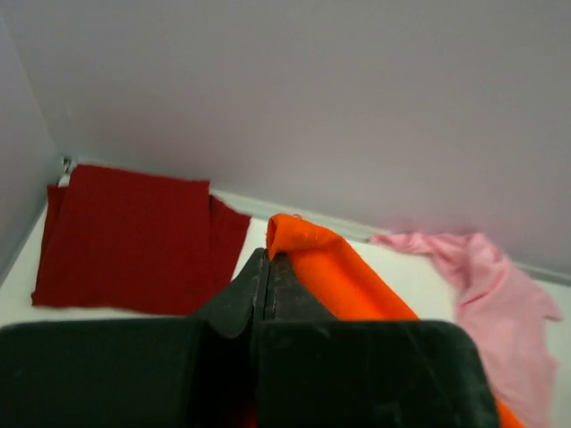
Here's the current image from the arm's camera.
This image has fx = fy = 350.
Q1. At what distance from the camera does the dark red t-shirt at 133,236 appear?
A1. The camera is 54 centimeters from the dark red t-shirt at 133,236.

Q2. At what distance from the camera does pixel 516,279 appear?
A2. The camera is 70 centimeters from pixel 516,279.

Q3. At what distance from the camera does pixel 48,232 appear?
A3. The camera is 53 centimeters from pixel 48,232.

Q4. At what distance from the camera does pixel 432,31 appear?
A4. The camera is 37 centimeters from pixel 432,31.

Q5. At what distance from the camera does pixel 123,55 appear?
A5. The camera is 42 centimeters from pixel 123,55.

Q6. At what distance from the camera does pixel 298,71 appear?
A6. The camera is 42 centimeters from pixel 298,71.

